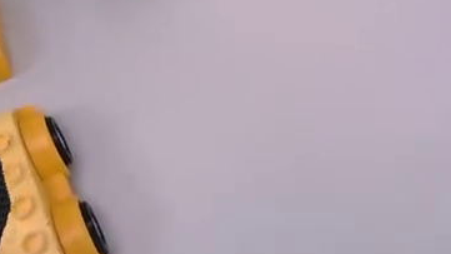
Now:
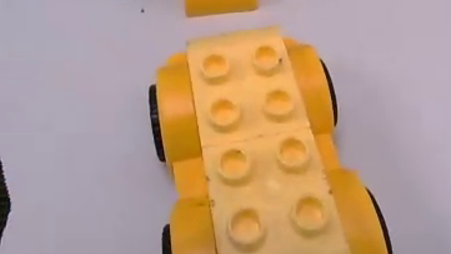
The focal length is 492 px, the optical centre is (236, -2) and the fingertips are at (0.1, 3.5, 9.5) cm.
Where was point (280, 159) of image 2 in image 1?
[15, 213]
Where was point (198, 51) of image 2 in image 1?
out of view
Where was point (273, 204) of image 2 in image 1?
[11, 244]
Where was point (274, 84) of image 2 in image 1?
[5, 160]
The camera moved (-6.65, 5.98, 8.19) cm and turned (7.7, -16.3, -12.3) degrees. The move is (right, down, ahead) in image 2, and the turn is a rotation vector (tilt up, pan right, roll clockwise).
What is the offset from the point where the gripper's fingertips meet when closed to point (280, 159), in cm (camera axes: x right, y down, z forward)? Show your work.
Same point in image 1: (15, 213)
Lens distortion: small
Corrected for the turn = (15, 213) rotated by (-7.7, 16.3, 12.3) degrees = (114, 234)
Disparity in x = 114 - 280 = -166 px
Pixels from centre = 114 - 236 = -122 px
Depth = (focal length * move right - pixels from centre * move ahead) / disparity = (492 * (-6.65) - (-122) * 8.19) / (-166) = (-3271.8 - (-999.18)) / (-166) = -2272.62 / (-166) = 13.7 cm
Right of the camera = (x - centre x) * depth / focal length = (280 - 236) * 13.7 / 492 = 1.2 cm
Down from the camera = (y - centre y) * depth / focal length = (159 - (-2)) * 13.7 / 492 = 4.5 cm
Offset = (right, down, depth) - fingertips = (1.2, 4.5, 13.7) - (0.1, 3.5, 9.5) = (1.1, 1.0, 4.2) cm
If I closed now, would that point be between the fingertips? no
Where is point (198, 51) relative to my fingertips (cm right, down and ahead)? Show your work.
Same point in image 1: out of view, so can't triangulate
Depth: about 15.7 cm
Right of the camera = (x - centre x) * depth / focal length = (198 - 236) * 15.7 / 492 = -1.2 cm
Down from the camera = (y - centre y) * depth / focal length = (51 - (-2)) * 15.7 / 492 = 1.7 cm
Offset = (right, down, depth) - fingertips = (-1.2, 1.7, 15.7) - (0.1, 3.5, 9.5) = (-1.3, -1.8, 6.2) cm
If I closed now, would that point be between the fingertips? no
